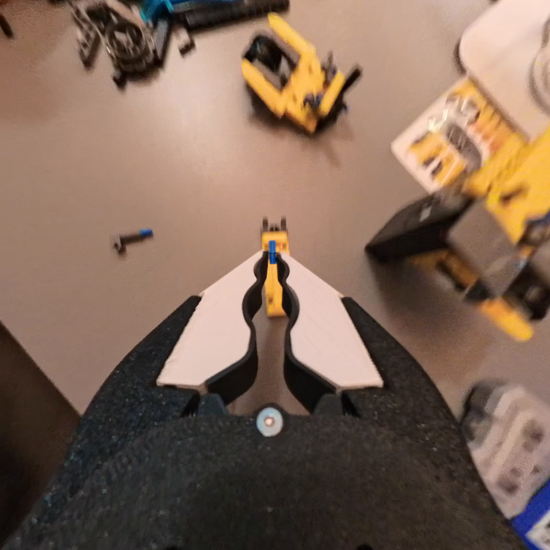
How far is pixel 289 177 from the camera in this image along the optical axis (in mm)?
219

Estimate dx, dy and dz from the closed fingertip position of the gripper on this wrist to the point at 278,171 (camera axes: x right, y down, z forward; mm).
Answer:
(3, -83, 65)

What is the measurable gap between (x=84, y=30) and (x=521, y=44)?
1.450 ft

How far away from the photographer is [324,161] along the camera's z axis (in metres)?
0.224

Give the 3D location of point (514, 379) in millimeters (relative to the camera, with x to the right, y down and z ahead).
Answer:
(245, 106, 235)

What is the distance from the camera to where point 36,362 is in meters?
0.185

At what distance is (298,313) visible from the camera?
90mm

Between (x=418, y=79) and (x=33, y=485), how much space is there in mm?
493

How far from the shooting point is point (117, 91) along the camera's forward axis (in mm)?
202

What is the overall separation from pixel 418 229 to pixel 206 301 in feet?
0.473

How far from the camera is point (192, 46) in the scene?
0.212m

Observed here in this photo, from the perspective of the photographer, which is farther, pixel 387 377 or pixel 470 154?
pixel 470 154

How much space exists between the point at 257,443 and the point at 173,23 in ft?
1.063

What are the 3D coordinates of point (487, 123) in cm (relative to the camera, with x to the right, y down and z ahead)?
(23.0, -16.4, 25.0)

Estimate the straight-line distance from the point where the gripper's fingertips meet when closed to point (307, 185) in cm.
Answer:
10.4

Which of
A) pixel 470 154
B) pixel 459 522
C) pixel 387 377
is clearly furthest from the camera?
pixel 470 154

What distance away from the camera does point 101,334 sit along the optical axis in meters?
0.191

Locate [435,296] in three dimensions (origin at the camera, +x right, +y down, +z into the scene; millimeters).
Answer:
(161, 21, 231)

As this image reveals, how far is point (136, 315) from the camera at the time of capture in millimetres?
195

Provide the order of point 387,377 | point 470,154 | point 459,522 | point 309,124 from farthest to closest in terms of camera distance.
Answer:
point 470,154
point 309,124
point 387,377
point 459,522

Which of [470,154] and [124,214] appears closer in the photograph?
[124,214]

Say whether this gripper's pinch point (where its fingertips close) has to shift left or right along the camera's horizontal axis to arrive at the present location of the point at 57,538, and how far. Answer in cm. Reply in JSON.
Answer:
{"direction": "left", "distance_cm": 3.5}

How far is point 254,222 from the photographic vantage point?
0.212 meters

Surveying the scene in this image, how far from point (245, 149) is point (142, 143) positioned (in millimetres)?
90

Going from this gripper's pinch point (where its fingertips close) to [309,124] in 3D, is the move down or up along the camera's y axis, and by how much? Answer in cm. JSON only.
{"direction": "up", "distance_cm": 12.4}

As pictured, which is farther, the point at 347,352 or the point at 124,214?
the point at 124,214

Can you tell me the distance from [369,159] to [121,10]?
0.816 ft
